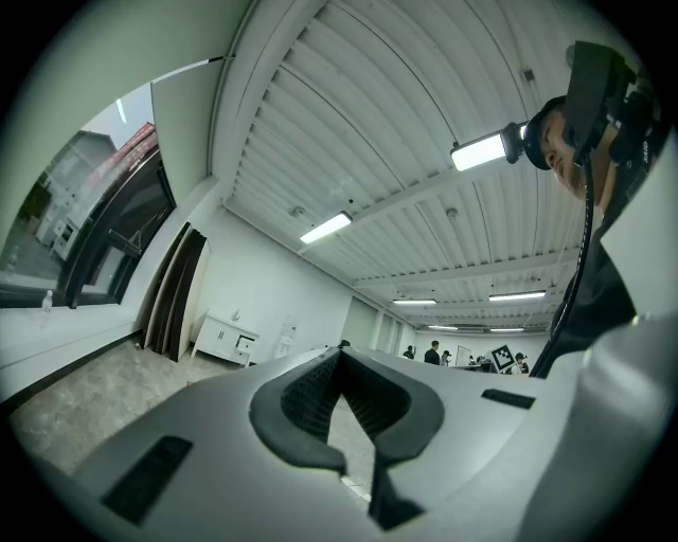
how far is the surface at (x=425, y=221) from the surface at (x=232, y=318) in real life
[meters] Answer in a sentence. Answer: They're about 3.86m apart.
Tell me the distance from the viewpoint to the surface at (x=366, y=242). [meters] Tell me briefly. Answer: Roughly 3.03m.
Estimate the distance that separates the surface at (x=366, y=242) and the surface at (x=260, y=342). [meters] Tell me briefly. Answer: Somewhere around 3.06m.
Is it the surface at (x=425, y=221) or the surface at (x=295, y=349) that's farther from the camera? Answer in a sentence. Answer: The surface at (x=295, y=349) is further.
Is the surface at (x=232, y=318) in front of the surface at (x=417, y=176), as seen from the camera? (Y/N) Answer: N
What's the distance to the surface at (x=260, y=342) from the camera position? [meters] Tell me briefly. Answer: Close to 3.14m.
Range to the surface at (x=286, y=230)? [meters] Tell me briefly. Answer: 3.47m.
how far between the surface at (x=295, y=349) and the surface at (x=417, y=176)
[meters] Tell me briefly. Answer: ~4.10m
